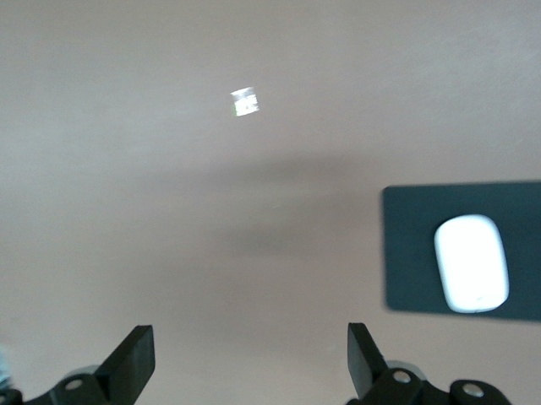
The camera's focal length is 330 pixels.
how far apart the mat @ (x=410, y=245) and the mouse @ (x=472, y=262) Approx. 2.5 inches.
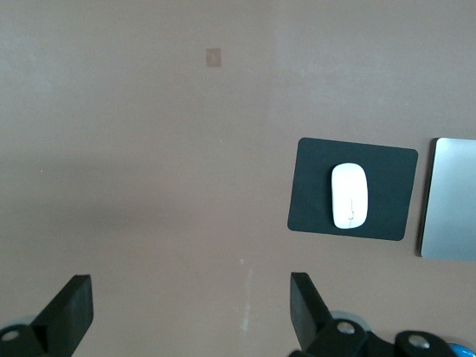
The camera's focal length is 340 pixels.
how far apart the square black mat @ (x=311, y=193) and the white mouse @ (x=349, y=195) Approx. 2.3 inches.
